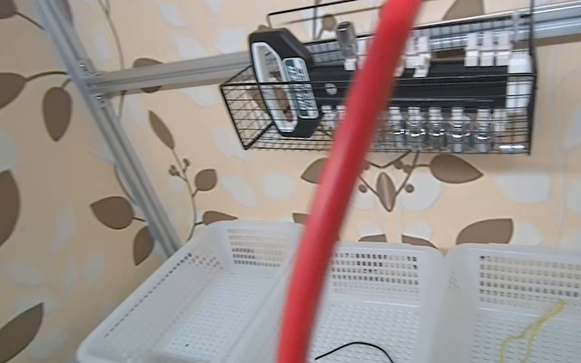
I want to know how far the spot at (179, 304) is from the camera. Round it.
Approximately 0.78m.

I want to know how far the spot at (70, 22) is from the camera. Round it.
Approximately 0.84m.

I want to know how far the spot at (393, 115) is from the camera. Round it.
Approximately 0.42m.

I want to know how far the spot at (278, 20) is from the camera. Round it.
Approximately 0.61m.

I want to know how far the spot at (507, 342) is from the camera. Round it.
Approximately 0.49m.

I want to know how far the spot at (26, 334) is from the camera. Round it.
Approximately 0.79m.

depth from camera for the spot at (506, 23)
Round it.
Around 0.42m.

